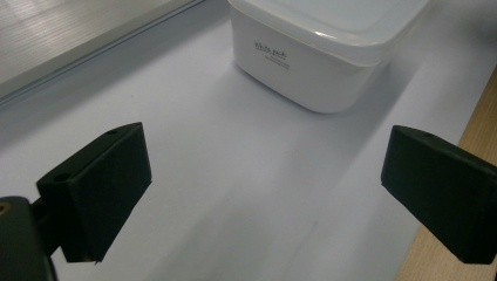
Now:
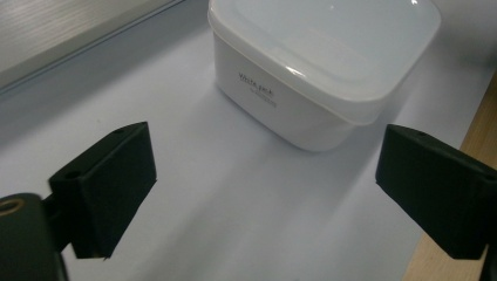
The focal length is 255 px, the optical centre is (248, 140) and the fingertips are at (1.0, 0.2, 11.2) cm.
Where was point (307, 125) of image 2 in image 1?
[319, 83]
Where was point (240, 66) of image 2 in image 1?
[255, 34]
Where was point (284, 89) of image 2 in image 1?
[295, 47]
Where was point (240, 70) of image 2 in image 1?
[256, 39]
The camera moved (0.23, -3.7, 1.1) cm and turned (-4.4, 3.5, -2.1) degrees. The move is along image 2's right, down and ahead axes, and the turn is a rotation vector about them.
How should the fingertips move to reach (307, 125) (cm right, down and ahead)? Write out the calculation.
Match in image 1: (319, 83)
Lens distortion: small
Without the rotation = (319, 83) rotated by (4.4, -3.5, 2.1) degrees = (306, 65)
Parallax in y = 65 − 125 = -60 px
Pixels from centre = 65 − 140 = -75 px
Depth = (focal length × move down − pixels from centre × move ahead) ÷ parallax = (255 × (-3.7) − (-75) × 1.1) ÷ (-60) = (-943.5 − (-82.5)) ÷ (-60) = -861 ÷ (-60) = 14.3 cm
Right of the camera = (x − centre x) × depth ÷ focal length = (307 − 248) × 14.3 ÷ 255 = 3.3 cm
Down from the camera = (y − centre y) × depth ÷ focal length = (125 − 140) × 14.3 ÷ 255 = -0.8 cm
From the fingertips = (right, down, depth) − fingertips = (3.3, -0.8, 14.3) − (1.0, 0.2, 11.2) = (2.3, -1.0, 3.1) cm
Between the fingers? no
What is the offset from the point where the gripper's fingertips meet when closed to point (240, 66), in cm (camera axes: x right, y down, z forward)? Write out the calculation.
Match in image 1: (255, 34)
Lens distortion: small
Without the rotation = (255, 34) rotated by (4.4, -3.5, 2.1) degrees = (244, 10)
Parallax in y = 10 − 66 = -56 px
Pixels from centre = 10 − 140 = -130 px
Depth = (focal length × move down − pixels from centre × move ahead) ÷ parallax = (255 × (-3.7) − (-130) × 1.1) ÷ (-56) = (-943.5 − (-143)) ÷ (-56) = -800.5 ÷ (-56) = 14.3 cm
Right of the camera = (x − centre x) × depth ÷ focal length = (240 − 248) × 14.3 ÷ 255 = -0.4 cm
Down from the camera = (y − centre y) × depth ÷ focal length = (66 − 140) × 14.3 ÷ 255 = -4.1 cm
From the fingertips = (right, down, depth) − fingertips = (-0.4, -4.1, 14.3) − (1.0, 0.2, 11.2) = (-1.4, -4.3, 3.1) cm
Between the fingers? no
